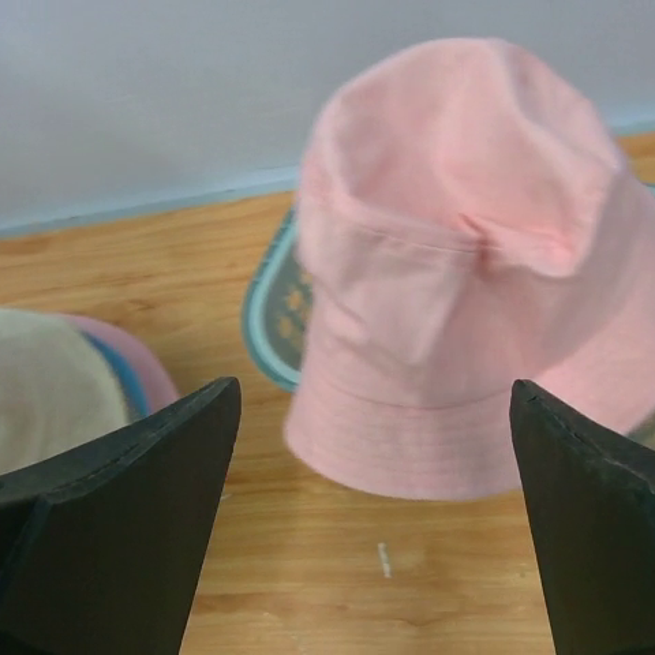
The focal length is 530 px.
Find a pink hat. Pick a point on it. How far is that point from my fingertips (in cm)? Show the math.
Where the fingertips would meet: at (372, 394), depth ≈ 14.9 cm
Pink hat: at (486, 246), depth ≈ 23.4 cm
Forward = object depth − fingertip depth = 23.4 − 14.9 = 8.5 cm
Right of the fingertips ≈ 4.6 cm
Down from the fingertips ≈ -5.4 cm
Straight-line distance = √(forward² + right² + down²) = √(8.5² + 4.6² + (-5.4)²) = 11.1 cm
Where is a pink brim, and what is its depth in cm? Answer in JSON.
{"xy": [158, 388], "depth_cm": 41.7}
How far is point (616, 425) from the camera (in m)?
0.270
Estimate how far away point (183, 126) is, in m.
0.584
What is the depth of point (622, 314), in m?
0.269
